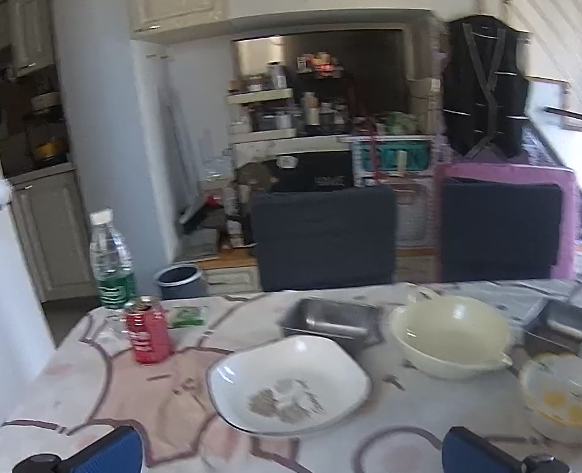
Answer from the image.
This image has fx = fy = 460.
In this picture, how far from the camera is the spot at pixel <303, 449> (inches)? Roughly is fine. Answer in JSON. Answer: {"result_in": 19}
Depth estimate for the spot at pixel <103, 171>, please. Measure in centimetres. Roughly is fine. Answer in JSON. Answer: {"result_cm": 225}
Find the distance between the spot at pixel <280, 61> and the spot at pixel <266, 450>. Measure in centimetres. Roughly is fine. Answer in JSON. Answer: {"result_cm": 234}
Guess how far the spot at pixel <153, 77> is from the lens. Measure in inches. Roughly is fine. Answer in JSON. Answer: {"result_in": 90}
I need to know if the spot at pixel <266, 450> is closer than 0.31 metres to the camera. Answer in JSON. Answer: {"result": false}
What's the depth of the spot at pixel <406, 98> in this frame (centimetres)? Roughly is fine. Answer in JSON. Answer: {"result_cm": 255}
